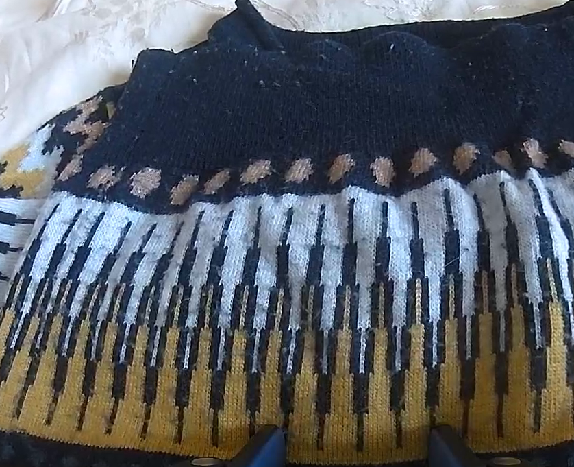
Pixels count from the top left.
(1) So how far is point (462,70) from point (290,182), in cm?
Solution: approx 8.6 centimeters
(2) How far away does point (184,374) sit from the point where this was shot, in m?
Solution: Maybe 0.150 meters.
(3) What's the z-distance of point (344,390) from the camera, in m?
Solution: It's roughly 0.139 meters from the lens.
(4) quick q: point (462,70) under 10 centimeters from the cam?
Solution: nope
